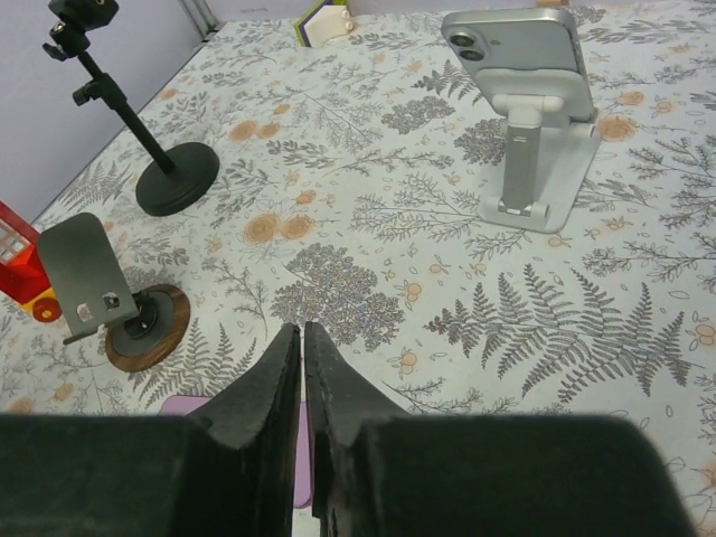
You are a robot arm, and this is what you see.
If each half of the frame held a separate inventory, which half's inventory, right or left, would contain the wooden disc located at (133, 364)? left
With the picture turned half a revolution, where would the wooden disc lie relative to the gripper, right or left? right
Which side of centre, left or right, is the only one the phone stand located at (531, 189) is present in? right
